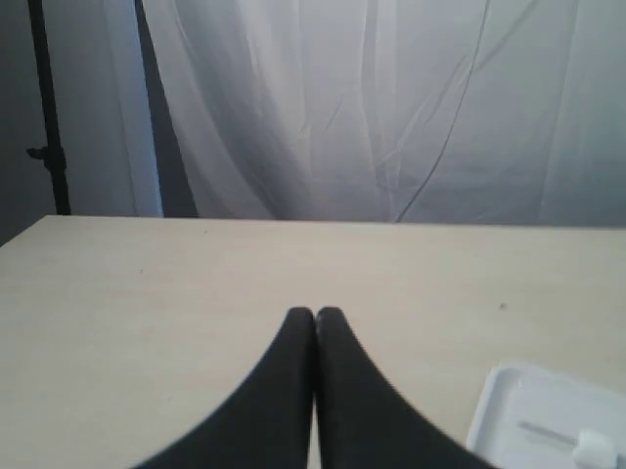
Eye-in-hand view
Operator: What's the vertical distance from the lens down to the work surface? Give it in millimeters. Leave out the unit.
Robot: 292
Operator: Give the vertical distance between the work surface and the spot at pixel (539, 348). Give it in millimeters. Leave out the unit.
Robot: 0
